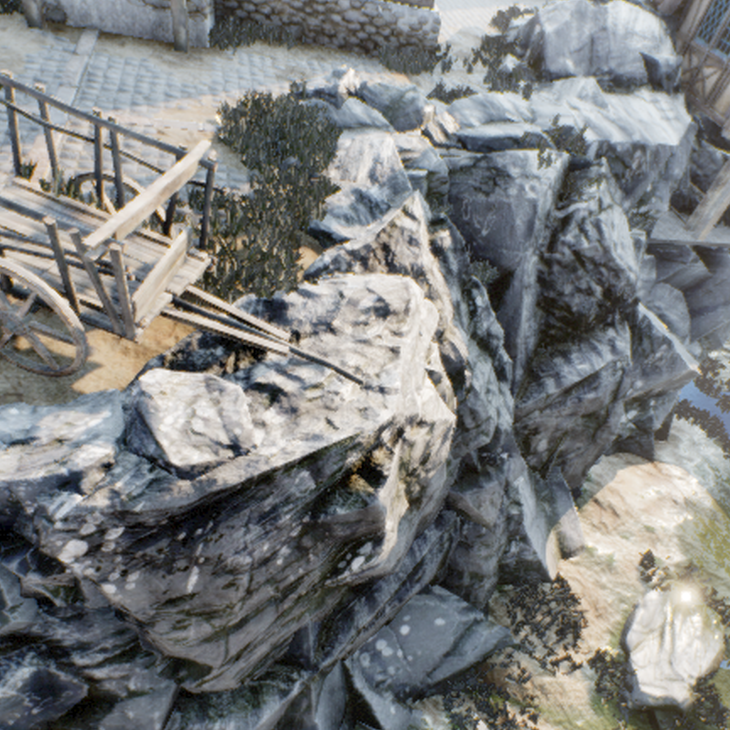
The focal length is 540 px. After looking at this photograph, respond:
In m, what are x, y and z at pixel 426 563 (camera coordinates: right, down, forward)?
(1.08, 3.49, 9.05)

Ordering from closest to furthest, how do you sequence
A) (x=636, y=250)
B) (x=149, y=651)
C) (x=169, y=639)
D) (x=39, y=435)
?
(x=39, y=435)
(x=169, y=639)
(x=149, y=651)
(x=636, y=250)

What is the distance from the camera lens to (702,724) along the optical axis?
10998 mm

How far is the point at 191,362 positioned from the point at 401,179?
202 inches

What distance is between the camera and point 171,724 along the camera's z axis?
637cm

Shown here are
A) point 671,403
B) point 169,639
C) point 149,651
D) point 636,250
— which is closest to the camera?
point 169,639

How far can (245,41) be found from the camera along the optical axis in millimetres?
12603

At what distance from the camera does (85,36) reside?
439 inches

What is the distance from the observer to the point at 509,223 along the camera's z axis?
9802 millimetres

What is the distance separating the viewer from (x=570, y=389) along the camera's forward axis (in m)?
11.6

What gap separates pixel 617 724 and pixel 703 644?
3236 millimetres

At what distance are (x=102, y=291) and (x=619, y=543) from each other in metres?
14.1

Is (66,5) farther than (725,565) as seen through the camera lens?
No

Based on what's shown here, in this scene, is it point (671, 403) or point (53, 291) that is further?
point (671, 403)

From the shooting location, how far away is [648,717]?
10891mm

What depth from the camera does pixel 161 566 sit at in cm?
445

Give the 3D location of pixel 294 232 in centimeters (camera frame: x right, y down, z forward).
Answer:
(-94, -172, 759)

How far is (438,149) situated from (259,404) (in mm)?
7272

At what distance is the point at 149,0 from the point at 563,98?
880 centimetres

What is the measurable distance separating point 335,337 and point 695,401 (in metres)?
22.0

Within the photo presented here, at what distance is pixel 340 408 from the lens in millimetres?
5022

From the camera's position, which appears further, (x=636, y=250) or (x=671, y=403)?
(x=671, y=403)

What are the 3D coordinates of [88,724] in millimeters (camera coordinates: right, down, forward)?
(-2995, 3897, 5432)
